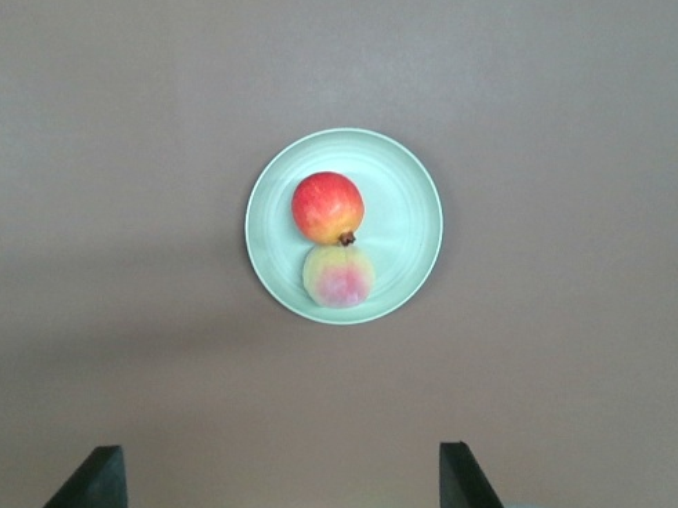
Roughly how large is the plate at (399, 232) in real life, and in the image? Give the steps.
True size ≈ 22.3 cm
Edges: (246, 226), (442, 226)
Apparent size = 442 - 246 = 196 px
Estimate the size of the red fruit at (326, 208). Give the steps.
True size ≈ 7.5 cm
Edges: (325, 244), (329, 172)
Apparent size = sqrt((329 - 325)^2 + (244 - 172)^2) = 72 px
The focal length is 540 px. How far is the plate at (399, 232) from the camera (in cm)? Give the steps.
Depth = focal length * true size / apparent size = 540 * 22.3 / 196 = 61.4 cm
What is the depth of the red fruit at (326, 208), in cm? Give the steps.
Depth = focal length * true size / apparent size = 540 * 7.5 / 72 = 56.2 cm
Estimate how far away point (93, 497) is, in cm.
12.8
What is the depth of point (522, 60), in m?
0.595
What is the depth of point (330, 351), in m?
0.659
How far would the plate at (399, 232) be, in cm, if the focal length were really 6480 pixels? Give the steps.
Depth = focal length * true size / apparent size = 6480 * 22.3 / 196 = 737.3 cm
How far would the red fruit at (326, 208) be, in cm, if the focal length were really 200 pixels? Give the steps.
Depth = focal length * true size / apparent size = 200 * 7.5 / 72 = 20.8 cm
